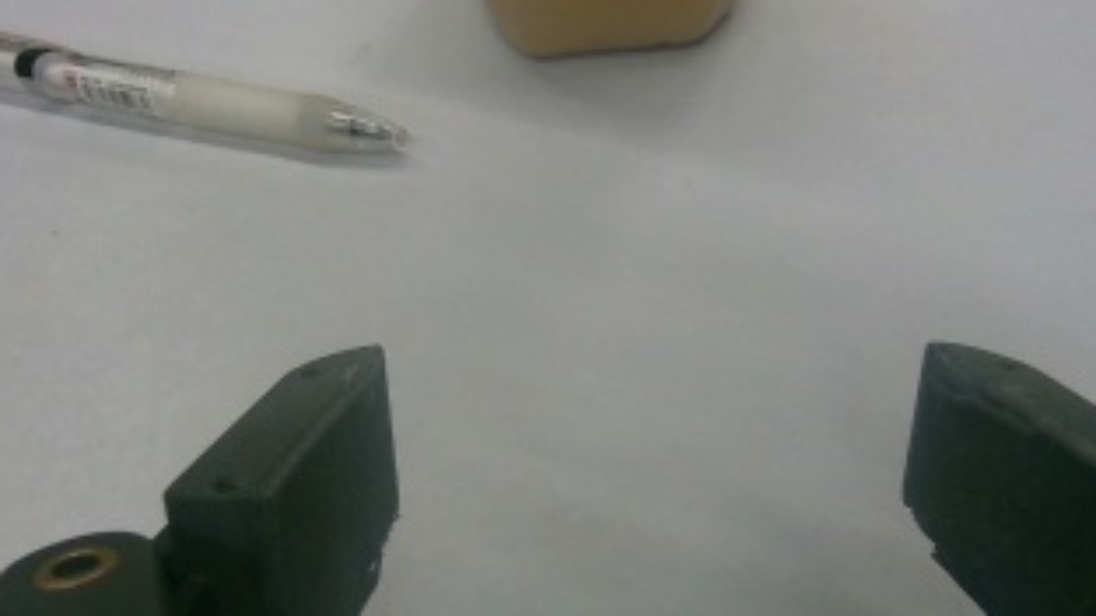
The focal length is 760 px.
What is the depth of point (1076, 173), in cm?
16.2
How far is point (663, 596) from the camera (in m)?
0.12
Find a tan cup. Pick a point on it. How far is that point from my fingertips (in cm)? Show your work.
Where the fingertips would meet: pixel (657, 442), depth ≈ 11.2 cm
Tan cup: pixel (558, 15), depth ≈ 17.1 cm
Forward = object depth - fingertip depth = 17.1 - 11.2 = 5.9 cm
Right of the fingertips ≈ -1.8 cm
Down from the fingertips ≈ -9.3 cm
Straight-line distance = √(forward² + right² + down²) = √(5.9² + (-1.8)² + (-9.3)²) = 11.2 cm
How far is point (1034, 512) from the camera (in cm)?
7.6
